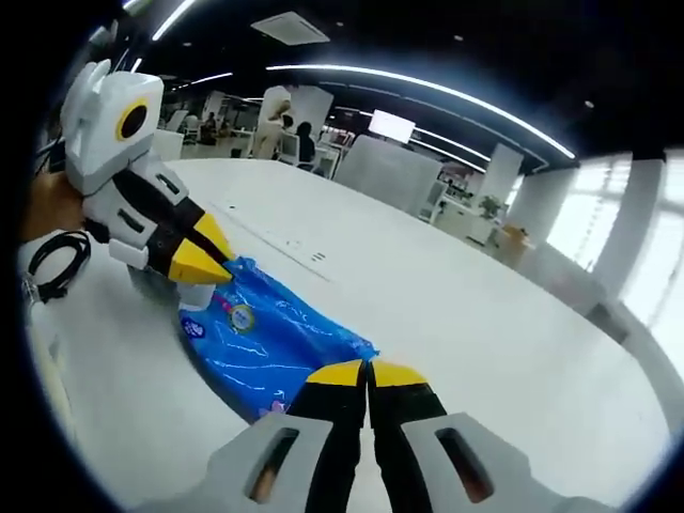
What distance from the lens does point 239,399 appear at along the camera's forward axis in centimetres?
10.2

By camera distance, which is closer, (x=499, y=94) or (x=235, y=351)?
(x=235, y=351)

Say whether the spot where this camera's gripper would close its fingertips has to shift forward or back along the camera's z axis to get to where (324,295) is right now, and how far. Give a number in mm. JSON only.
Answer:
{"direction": "forward", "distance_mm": 104}

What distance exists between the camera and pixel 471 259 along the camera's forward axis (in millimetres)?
574

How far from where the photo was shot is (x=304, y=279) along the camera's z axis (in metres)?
0.243

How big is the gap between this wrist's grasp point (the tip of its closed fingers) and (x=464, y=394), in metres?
0.112

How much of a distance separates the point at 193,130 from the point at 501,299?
18.997 feet

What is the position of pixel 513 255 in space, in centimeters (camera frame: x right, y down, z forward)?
(192.1, -6.1, 244.5)

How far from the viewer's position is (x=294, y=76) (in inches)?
134.22

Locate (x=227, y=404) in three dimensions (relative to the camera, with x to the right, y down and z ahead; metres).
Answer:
(-0.083, 0.088, 0.100)

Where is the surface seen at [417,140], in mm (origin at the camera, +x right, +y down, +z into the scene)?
(1162, -2568, 4273)

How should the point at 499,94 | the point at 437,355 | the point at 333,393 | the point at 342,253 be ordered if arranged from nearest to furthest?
the point at 333,393, the point at 437,355, the point at 342,253, the point at 499,94

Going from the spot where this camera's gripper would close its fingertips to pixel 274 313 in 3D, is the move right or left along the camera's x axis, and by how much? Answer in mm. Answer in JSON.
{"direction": "left", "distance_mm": 65}

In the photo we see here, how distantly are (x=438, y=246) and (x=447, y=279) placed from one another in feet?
0.626

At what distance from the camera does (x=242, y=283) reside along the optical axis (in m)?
0.137

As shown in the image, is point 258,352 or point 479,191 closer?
point 258,352

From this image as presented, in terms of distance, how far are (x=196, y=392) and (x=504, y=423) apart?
251 millimetres

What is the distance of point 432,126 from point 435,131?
0.451 feet

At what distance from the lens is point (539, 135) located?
250.8 cm

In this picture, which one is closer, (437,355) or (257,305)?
(257,305)

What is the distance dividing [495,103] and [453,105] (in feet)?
3.509

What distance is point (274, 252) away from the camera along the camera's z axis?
267 millimetres

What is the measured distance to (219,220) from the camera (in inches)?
11.19

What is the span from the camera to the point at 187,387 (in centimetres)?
9.4

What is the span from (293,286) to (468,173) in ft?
17.019

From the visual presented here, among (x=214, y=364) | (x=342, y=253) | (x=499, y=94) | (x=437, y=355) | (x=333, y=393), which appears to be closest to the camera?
(x=333, y=393)

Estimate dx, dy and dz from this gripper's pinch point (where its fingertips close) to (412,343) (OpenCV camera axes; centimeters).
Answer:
(3.7, 2.7, 8.3)
